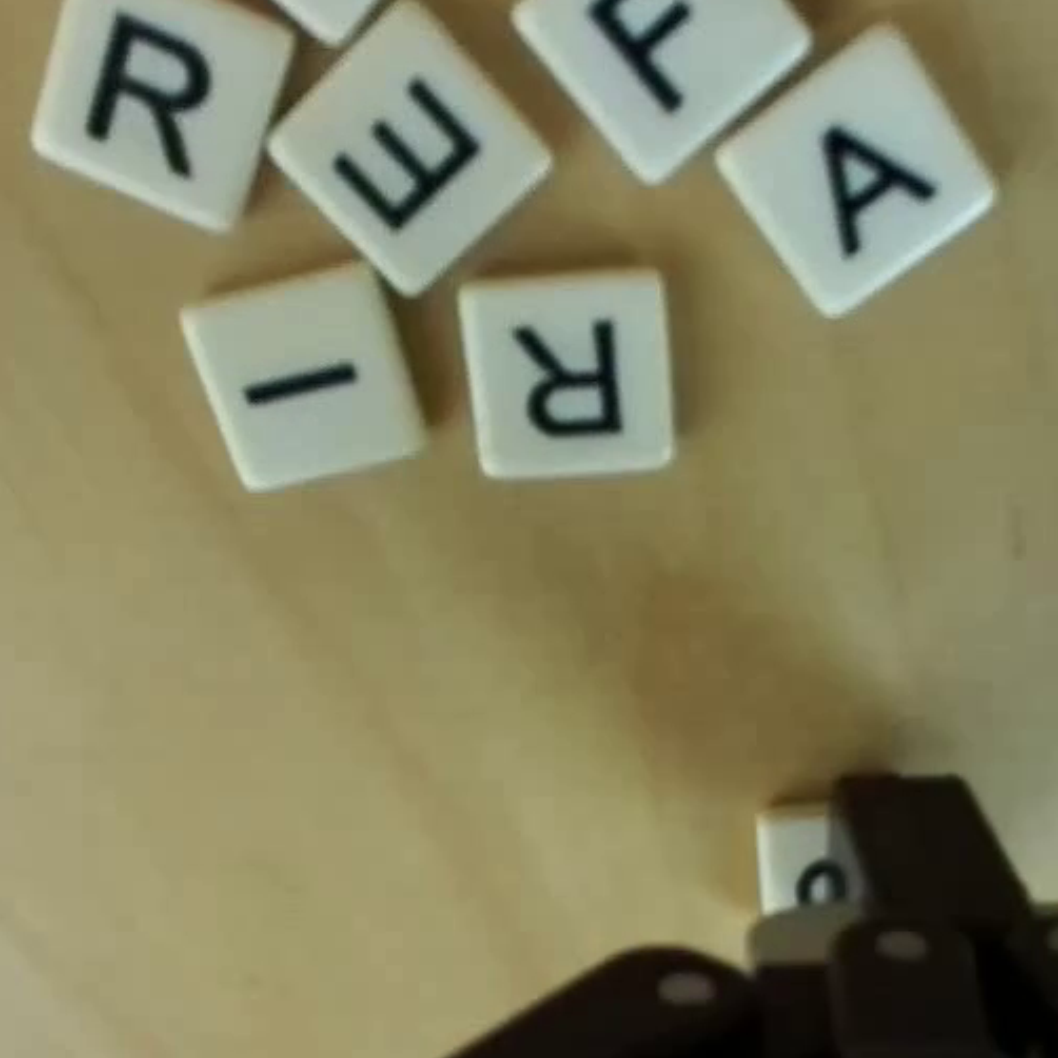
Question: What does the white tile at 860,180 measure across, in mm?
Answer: Approximately 19 millimeters

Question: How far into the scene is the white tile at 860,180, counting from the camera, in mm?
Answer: Approximately 137 millimeters

